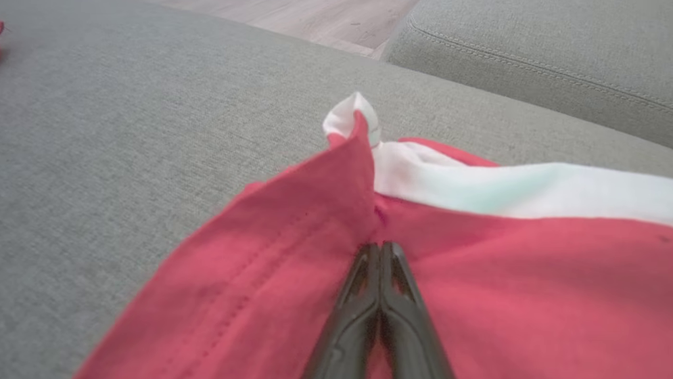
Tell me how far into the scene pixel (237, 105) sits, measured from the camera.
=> Approximately 19.2 centimeters
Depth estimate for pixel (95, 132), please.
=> Approximately 17.4 centimeters
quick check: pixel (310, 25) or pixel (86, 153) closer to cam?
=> Pixel (86, 153)
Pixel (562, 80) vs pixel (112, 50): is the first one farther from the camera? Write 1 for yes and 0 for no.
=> 1
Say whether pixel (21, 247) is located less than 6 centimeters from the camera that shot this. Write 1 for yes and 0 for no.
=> 0
